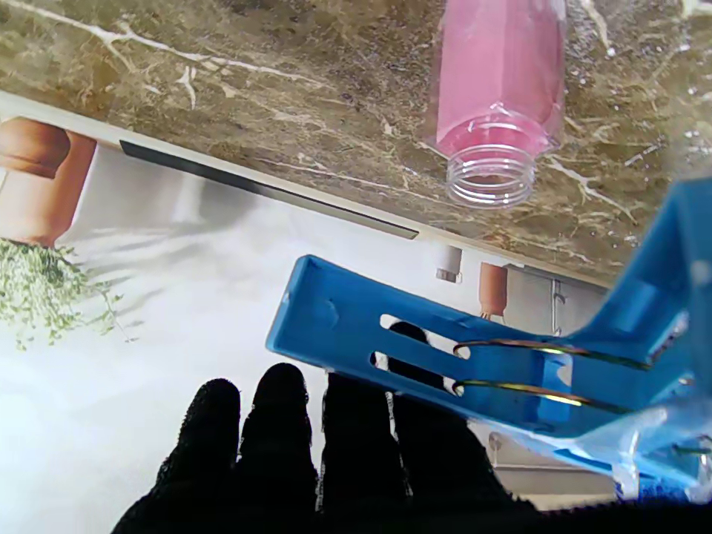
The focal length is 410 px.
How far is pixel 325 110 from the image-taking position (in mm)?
394

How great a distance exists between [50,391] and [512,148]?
572 mm

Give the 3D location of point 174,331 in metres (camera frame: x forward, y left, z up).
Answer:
(0.558, 0.246, -0.088)

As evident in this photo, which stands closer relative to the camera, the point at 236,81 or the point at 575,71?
the point at 575,71

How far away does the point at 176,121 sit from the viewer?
459mm

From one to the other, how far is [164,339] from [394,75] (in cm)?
44.4

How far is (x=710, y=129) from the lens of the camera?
12.75 inches

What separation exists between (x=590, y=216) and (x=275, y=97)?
1.347 ft

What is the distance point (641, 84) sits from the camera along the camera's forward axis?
0.959 feet

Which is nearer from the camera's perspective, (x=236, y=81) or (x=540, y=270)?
(x=236, y=81)

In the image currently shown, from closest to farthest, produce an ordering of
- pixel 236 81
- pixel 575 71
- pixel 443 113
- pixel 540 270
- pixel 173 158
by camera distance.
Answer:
pixel 443 113 < pixel 575 71 < pixel 236 81 < pixel 173 158 < pixel 540 270

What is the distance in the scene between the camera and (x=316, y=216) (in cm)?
66.6

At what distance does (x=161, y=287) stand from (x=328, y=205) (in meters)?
0.26

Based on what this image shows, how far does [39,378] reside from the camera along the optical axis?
0.49m

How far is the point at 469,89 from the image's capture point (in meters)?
0.22

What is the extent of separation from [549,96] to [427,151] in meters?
0.21

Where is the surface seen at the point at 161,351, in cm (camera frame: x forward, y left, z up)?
(54.7, 25.9, -11.2)

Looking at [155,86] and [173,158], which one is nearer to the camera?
[155,86]

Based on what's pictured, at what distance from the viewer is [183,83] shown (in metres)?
0.39

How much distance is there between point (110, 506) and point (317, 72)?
53.8cm

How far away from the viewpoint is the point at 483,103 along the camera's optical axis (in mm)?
212

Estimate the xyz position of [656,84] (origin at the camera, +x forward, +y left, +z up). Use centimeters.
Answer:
(29.0, -22.3, 13.5)

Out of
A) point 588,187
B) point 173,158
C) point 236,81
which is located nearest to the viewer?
point 236,81
